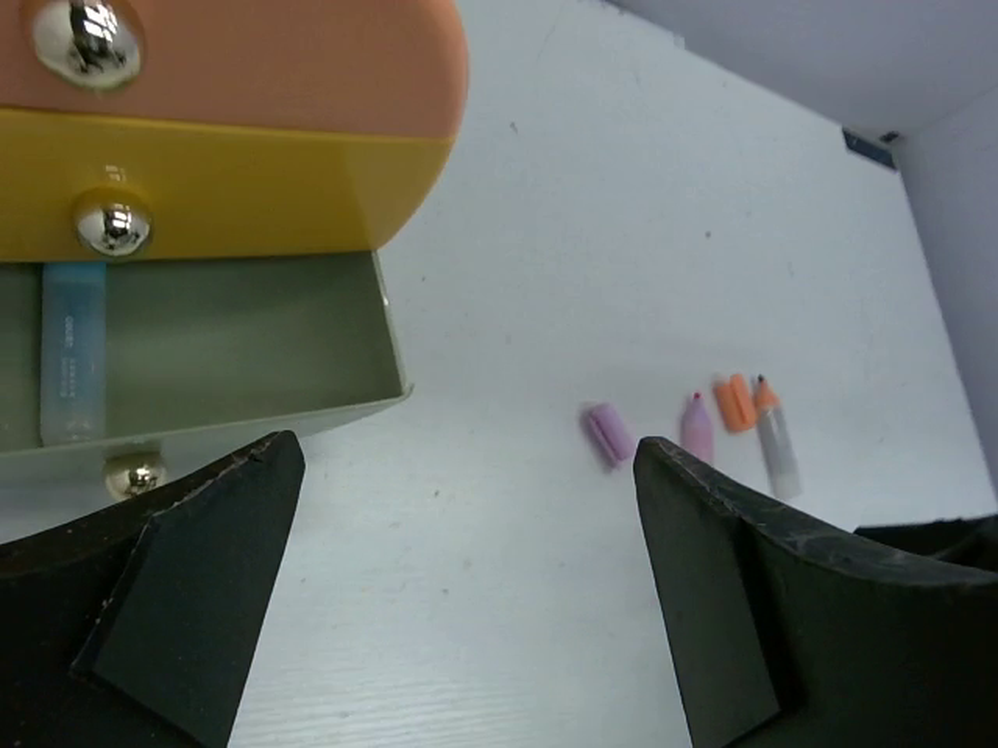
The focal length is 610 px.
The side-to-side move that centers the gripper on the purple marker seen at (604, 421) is 8.3 centimeters to the right.
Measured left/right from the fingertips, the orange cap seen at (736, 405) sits 20.2 centimeters to the right.
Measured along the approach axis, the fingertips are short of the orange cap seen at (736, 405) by 21.1 centimeters.
